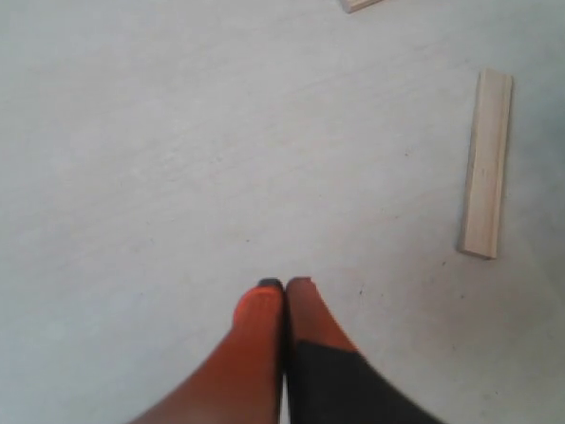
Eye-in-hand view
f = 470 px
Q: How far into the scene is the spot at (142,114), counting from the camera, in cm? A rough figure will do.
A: Somewhere near 23 centimetres.
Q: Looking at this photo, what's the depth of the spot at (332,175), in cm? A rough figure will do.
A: It's roughly 24 centimetres from the lens.
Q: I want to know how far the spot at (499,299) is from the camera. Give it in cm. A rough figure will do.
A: Maybe 23 centimetres.
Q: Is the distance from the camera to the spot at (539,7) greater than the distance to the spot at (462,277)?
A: Yes
